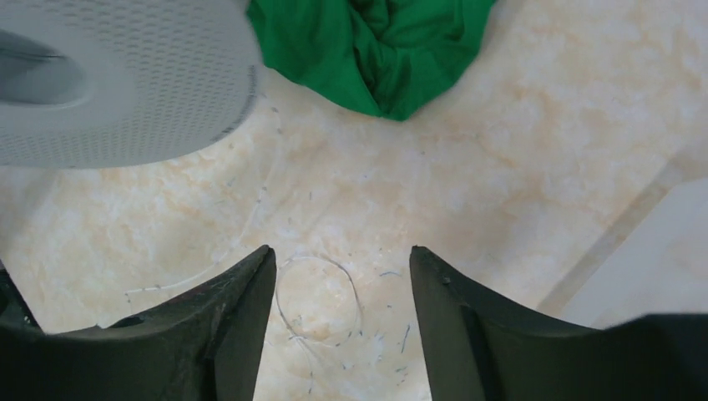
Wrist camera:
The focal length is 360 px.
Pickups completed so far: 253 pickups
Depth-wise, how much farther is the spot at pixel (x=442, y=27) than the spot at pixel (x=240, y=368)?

The spot at pixel (x=442, y=27) is 7.9 inches farther back.

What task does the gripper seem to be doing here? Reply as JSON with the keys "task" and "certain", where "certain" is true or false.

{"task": "possibly picking up or moving the fabric on the surface", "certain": false}

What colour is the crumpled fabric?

The crumpled fabric is green.

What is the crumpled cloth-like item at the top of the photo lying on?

A mottled, stone-look surface

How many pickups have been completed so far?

253 pickups

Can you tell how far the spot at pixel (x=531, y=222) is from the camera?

That's 11.1 inches.

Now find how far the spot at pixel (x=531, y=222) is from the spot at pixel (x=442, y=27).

6.9 inches

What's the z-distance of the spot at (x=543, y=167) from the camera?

Maybe 11.1 inches.

